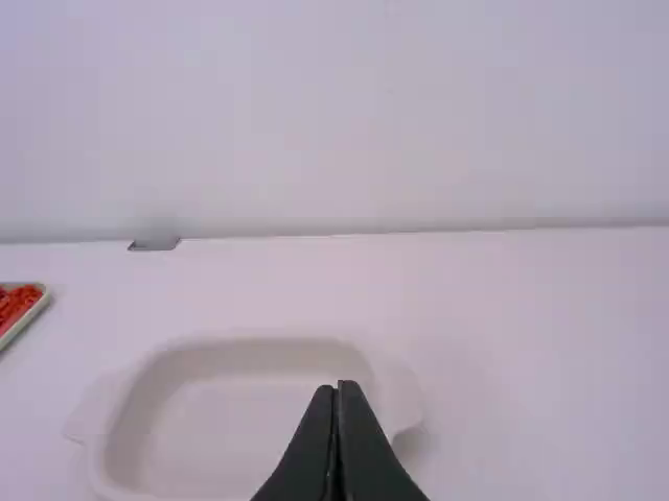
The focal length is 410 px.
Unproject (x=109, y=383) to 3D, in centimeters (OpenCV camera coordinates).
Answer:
(-16.8, 9.5, 30.1)

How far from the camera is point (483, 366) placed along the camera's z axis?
1.188 ft

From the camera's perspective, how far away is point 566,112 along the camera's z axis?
523 mm

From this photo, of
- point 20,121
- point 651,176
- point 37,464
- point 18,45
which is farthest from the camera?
point 651,176

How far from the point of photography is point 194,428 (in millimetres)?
311

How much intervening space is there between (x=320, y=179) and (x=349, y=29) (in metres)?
0.186

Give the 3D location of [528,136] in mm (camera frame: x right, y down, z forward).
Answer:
(254, -158, 538)

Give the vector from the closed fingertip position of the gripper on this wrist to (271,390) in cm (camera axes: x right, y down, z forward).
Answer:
(-5.5, 7.8, 24.6)

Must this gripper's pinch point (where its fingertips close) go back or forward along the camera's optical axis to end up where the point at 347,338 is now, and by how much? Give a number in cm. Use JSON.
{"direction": "forward", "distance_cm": 24.8}

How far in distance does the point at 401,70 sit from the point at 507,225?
272 mm

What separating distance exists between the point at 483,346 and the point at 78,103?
1.818 feet

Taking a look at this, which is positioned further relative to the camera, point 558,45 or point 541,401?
point 558,45

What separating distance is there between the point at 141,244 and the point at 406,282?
37.0 centimetres

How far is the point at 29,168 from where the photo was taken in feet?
1.811

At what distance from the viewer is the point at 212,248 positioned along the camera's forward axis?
1.822ft

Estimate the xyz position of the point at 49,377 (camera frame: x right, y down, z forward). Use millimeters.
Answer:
(-254, 108, 360)

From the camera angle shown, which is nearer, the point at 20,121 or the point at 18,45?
the point at 18,45

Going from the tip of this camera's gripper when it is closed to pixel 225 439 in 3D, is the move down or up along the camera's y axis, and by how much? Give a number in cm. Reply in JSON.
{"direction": "down", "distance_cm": 10.2}

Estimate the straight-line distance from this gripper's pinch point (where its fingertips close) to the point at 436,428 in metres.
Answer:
0.247

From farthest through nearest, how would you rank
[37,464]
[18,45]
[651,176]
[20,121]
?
1. [651,176]
2. [20,121]
3. [18,45]
4. [37,464]

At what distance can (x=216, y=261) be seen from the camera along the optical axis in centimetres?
52.5

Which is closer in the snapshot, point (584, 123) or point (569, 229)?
point (584, 123)

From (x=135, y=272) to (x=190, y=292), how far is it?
0.305ft

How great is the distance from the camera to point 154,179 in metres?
0.562

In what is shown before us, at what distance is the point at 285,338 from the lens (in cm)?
35.0

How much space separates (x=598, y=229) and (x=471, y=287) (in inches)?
10.21

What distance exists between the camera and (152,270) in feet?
1.674
